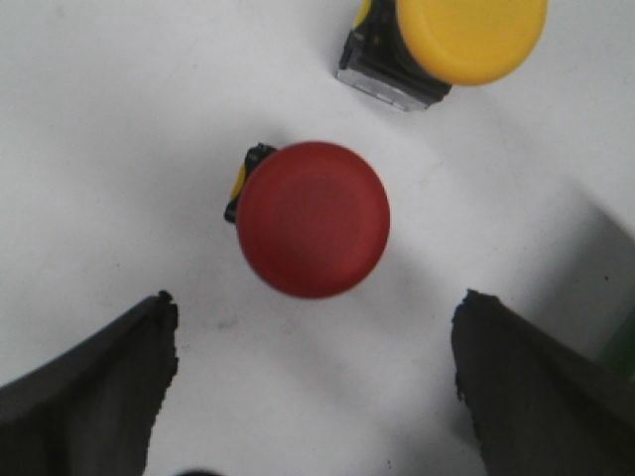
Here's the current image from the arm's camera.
Q: To make the centring error on the yellow button at (468,42) worse, should the camera be rotated left or right?
A: right
B: left
A: B: left
Q: Measuring how far the round red button at (314,212) is from the yellow button at (468,42), with the tape's end hooked on the yellow button at (468,42), which way does the tape run across the photo: left or right?
A: left
B: right
A: A: left
